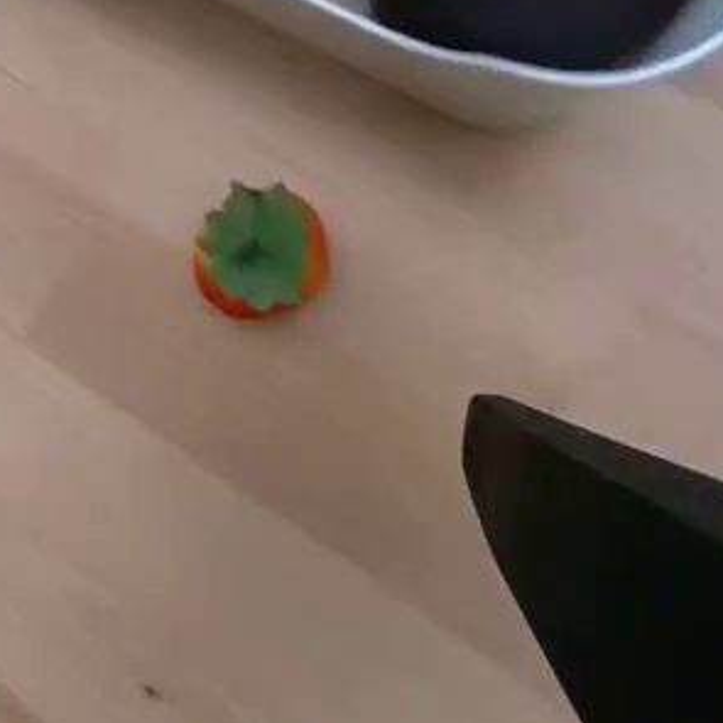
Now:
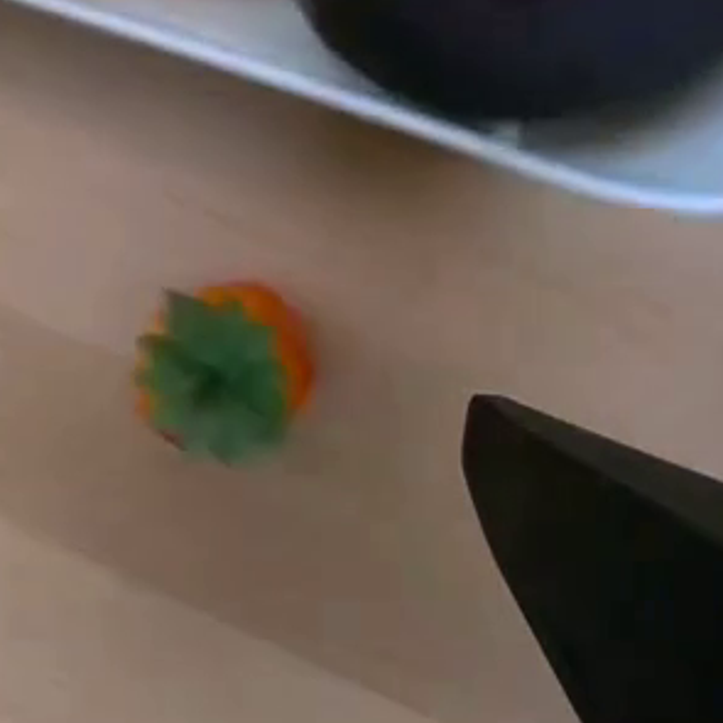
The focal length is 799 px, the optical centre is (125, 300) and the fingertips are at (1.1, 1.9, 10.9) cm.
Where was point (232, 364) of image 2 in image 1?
[271, 241]
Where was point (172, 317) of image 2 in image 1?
[234, 201]
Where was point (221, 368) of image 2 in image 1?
[262, 242]
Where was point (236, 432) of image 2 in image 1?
[264, 288]
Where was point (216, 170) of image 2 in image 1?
[282, 116]
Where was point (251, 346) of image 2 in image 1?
[288, 229]
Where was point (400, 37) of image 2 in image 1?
[426, 8]
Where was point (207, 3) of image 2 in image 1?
out of view
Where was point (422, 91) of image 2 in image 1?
[440, 41]
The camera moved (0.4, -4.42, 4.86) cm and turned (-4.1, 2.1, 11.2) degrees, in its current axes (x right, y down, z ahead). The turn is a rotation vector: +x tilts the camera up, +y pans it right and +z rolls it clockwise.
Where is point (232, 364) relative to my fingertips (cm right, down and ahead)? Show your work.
In image 1: (271, 241)
Lens distortion: small
Corrected for the turn = (271, 241) rotated by (4.1, -2.1, -11.2) degrees = (222, 159)
Disparity in y = 159 − 364 = -205 px
Pixels from centre = 159 − 300 = -141 px
Depth = (focal length × move down − pixels from centre × move ahead) ÷ disparity = (799 × (-4.42) − (-141) × 4.86) ÷ (-205) = (-3531.58 − (-685.26)) ÷ (-205) = -2846.32 ÷ (-205) = 13.9 cm
Right of the camera = (x − centre x) × depth ÷ focal length = (232 − 125) × 13.9 ÷ 799 = 1.9 cm
Down from the camera = (y − centre y) × depth ÷ focal length = (364 − 300) × 13.9 ÷ 799 = 1.1 cm
Offset = (right, down, depth) − fingertips = (1.9, 1.1, 13.9) − (1.1, 1.9, 10.9) = (0.8, -0.8, 3.0) cm
If I closed now, would that point be between the fingertips? no
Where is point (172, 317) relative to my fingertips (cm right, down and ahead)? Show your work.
In image 1: (234, 201)
Lens distortion: small
Corrected for the turn = (234, 201) rotated by (4.1, -2.1, -11.2) degrees = (179, 126)
Disparity in y = 126 − 317 = -191 px
Pixels from centre = 126 − 300 = -174 px
Depth = (focal length × move down − pixels from centre × move ahead) ÷ disparity = (799 × (-4.42) − (-174) × 4.86) ÷ (-191) = (-3531.58 − (-845.64)) ÷ (-191) = -2685.94 ÷ (-191) = 14.1 cm
Right of the camera = (x − centre x) × depth ÷ focal length = (172 − 125) × 14.1 ÷ 799 = 0.8 cm
Down from the camera = (y − centre y) × depth ÷ focal length = (317 − 300) × 14.1 ÷ 799 = 0.3 cm
Offset = (right, down, depth) − fingertips = (0.8, 0.3, 14.1) − (1.1, 1.9, 10.9) = (-0.3, -1.6, 3.2) cm
If I closed now, would that point be between the fingertips? no
